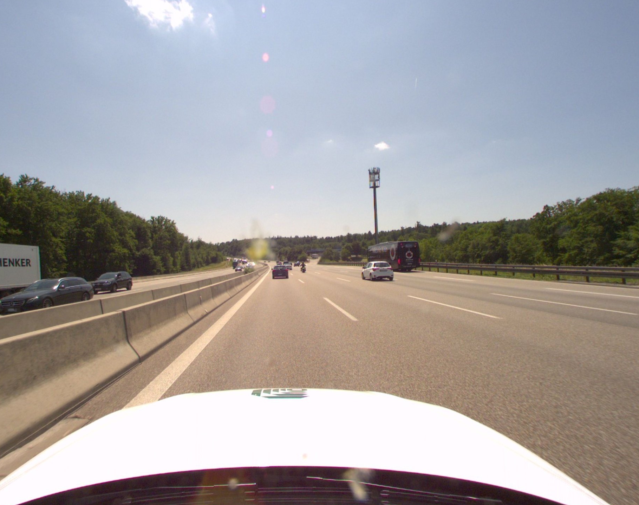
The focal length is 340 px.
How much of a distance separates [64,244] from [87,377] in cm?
8422

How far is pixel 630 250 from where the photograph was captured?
89779 millimetres

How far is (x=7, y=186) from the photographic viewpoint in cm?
5460

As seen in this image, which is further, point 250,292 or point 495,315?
point 250,292

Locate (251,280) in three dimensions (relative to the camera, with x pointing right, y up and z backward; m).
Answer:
(-6.31, -2.56, -30.16)

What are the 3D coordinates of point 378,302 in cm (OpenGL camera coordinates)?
(221, -198, -1392)

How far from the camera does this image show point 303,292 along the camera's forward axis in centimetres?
1981

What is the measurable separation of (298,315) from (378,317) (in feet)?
7.92

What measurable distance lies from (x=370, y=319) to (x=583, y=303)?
27.4 feet

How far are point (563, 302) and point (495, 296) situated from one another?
2639 millimetres

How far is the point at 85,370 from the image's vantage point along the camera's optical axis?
376 cm

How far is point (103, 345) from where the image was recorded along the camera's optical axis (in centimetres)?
425

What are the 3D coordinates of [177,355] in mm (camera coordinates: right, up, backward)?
(-2583, -1824, -5802)

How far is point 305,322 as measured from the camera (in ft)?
30.6

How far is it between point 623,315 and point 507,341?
222 inches

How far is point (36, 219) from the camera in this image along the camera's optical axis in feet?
199

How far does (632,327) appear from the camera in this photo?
8.64m

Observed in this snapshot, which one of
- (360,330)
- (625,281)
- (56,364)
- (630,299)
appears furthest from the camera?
(625,281)

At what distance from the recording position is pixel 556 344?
22.8ft

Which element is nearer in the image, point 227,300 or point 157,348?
point 157,348

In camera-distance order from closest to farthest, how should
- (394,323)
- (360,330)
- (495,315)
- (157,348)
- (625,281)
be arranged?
(157,348)
(360,330)
(394,323)
(495,315)
(625,281)

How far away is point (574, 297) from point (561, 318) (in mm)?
6568

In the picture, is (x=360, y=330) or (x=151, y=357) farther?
(x=360, y=330)
